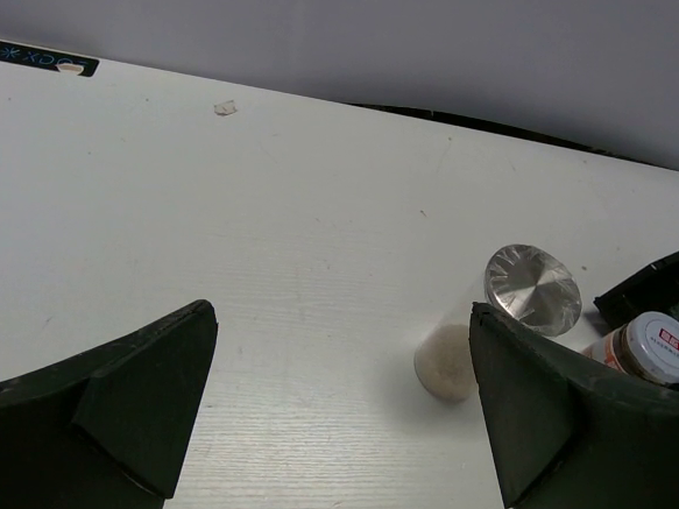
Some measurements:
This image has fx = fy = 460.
Current distance from fingertips to the silver lid at (530, 284)?
A. 10.1cm
B. 2.7cm
C. 5.2cm
D. 19.4cm
D
State the lateral offset of the small label-lidded jar at (651, 348) with respect to the gripper tips.
A. right: 24.8cm
B. left: 24.8cm
A
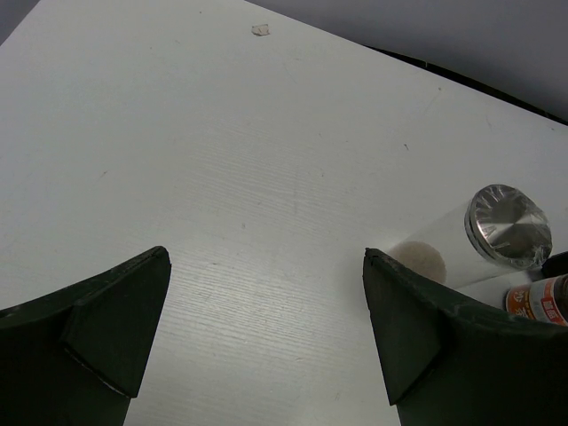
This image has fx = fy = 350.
Current distance from fingertips to the silver-lidded jar at (495, 235)?
A. 19.3cm
B. 11.3cm
A
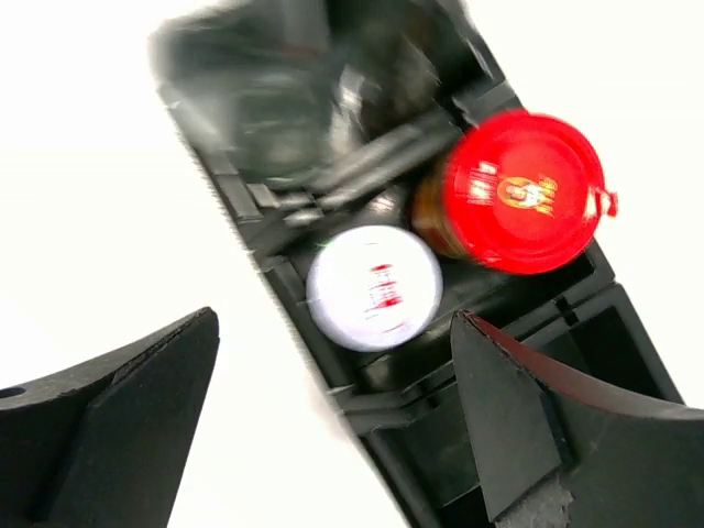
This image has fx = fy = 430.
Current distance from fingertips to the red-lidded jar at (517, 200)?
A. 17.2cm
B. 9.1cm
B
